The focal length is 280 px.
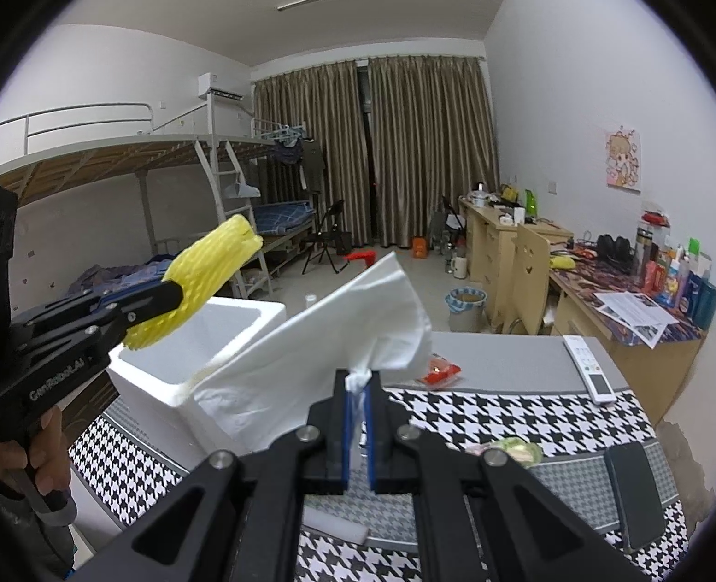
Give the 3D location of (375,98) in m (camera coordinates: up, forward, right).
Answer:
(2.501, 3.052, 0.233)

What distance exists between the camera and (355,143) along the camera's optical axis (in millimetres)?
3355

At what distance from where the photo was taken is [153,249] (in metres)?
2.12

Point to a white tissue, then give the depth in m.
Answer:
(337, 346), 0.115 m

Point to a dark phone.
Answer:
(632, 494)

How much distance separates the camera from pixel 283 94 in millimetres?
3242

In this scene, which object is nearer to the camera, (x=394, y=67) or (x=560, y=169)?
(x=560, y=169)

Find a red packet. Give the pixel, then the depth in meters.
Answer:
[441, 368], 0.386 meters

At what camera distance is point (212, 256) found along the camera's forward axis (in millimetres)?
149

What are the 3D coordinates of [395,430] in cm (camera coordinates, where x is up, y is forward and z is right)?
(-4.3, 8.0, 1.2)

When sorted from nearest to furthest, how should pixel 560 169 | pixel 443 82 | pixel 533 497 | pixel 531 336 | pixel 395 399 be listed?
pixel 533 497, pixel 395 399, pixel 531 336, pixel 560 169, pixel 443 82

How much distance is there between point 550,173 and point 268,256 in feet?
9.86

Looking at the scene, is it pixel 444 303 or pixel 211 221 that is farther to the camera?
pixel 211 221

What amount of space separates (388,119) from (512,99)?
1589 mm

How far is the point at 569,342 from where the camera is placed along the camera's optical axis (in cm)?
41.6

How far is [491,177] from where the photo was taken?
122.49 inches

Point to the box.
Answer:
(172, 383)

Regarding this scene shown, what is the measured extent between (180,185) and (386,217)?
257.1 cm

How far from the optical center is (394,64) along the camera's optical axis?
279.4 cm

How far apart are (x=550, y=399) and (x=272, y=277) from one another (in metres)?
2.94

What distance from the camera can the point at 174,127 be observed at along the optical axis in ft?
7.01

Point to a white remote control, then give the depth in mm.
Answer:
(587, 367), 344 mm
